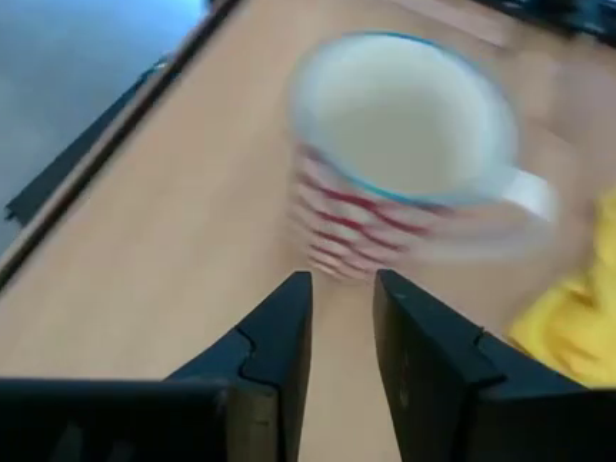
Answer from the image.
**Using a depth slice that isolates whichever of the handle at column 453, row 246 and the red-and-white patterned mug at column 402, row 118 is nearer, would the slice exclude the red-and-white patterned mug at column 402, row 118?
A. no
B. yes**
A.

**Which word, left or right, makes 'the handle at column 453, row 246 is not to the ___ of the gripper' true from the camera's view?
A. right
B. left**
B.

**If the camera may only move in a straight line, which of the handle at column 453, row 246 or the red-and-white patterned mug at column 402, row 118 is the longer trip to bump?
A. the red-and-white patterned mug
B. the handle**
B.

